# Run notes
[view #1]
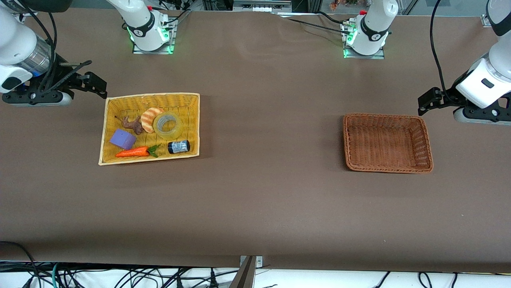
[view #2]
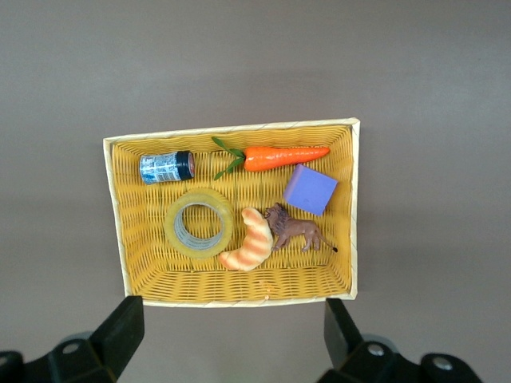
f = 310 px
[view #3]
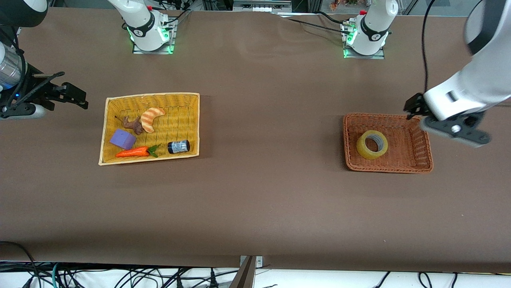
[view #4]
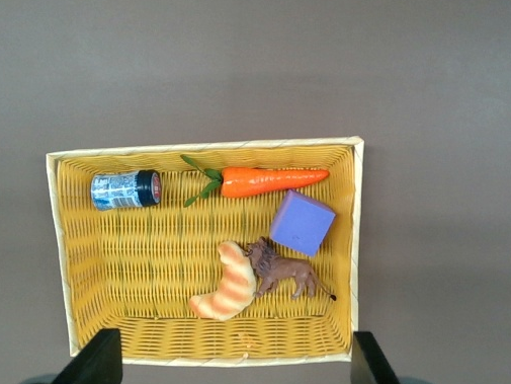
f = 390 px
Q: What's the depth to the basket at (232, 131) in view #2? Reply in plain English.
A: It's roughly 46.6 cm from the lens.
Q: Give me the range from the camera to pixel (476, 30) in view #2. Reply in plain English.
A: The depth is 49.2 cm.
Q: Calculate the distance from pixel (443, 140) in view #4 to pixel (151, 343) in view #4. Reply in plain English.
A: It comes to 48.6 cm.
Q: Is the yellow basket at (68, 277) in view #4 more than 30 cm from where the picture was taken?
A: yes
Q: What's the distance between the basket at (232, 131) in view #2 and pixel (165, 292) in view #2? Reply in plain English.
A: Somewhere around 29.6 cm.
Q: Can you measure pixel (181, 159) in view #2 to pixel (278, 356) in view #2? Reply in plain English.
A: Close to 42.0 cm.
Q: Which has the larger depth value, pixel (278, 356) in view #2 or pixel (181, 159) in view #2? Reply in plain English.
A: Probably pixel (278, 356) in view #2.
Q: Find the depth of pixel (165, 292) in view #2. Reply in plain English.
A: It's roughly 52.8 cm from the lens.
